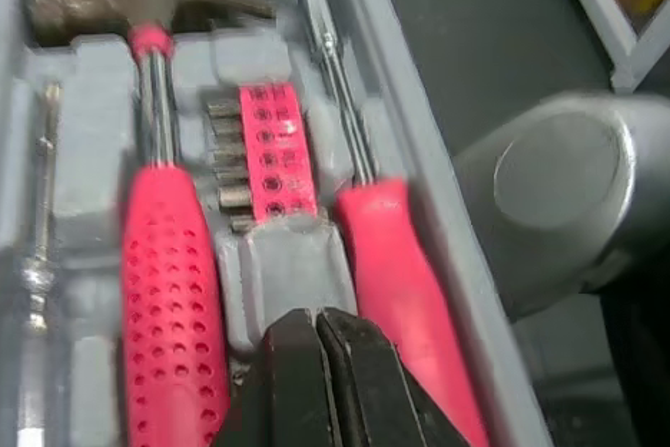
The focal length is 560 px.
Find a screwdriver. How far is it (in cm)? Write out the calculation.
Position in the image: (408, 285)
Opposite edges: (354, 277), (424, 253)
Apparent size = √((424 - 354)² + (277 - 253)²) = 74 px
True size ≈ 1.7 cm
Depth = focal length · true size / apparent size = 560 · 1.7 / 74 = 12.9 cm
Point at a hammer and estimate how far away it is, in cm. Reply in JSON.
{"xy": [165, 327], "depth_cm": 12.0}
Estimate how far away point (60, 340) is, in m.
0.127
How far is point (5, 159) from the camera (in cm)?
14.2
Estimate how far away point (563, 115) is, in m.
0.278
